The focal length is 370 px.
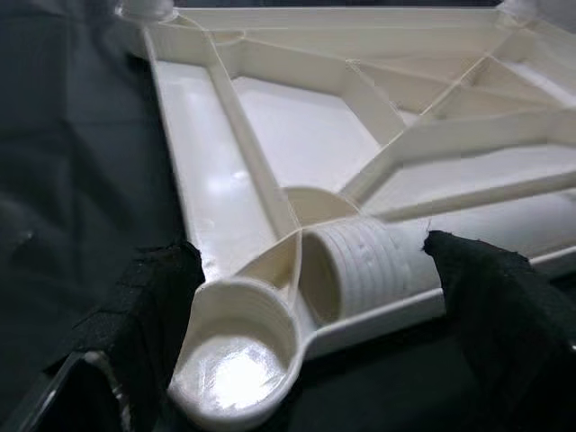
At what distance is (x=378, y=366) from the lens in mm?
167

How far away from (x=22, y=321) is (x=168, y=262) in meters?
0.14

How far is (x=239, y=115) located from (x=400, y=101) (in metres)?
0.15

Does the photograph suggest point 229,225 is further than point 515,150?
No

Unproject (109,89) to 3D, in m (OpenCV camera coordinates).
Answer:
(-0.152, -0.105, 0.302)

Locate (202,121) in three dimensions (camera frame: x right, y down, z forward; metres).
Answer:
(-0.066, -0.070, 0.271)

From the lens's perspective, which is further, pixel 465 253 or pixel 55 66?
pixel 55 66

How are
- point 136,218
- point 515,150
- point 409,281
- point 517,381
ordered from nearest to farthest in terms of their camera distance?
point 517,381
point 409,281
point 136,218
point 515,150

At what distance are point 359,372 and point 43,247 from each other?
0.18 meters

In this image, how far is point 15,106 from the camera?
0.27 metres

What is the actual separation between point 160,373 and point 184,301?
0.71 inches

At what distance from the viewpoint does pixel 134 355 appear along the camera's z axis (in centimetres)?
6.4

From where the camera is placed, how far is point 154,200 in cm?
22.9

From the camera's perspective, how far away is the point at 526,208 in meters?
0.21

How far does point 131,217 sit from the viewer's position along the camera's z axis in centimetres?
21.7

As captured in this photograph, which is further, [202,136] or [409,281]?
[202,136]

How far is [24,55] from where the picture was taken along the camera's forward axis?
320 mm

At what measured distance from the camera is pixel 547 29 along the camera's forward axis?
464mm

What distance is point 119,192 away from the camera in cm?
22.9

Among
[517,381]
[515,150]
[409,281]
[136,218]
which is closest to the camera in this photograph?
[517,381]

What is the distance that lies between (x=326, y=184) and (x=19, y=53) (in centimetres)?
29.9

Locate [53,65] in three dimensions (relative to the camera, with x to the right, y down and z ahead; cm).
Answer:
(-20.8, -13.1, 31.6)

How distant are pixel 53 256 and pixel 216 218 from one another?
8.8cm
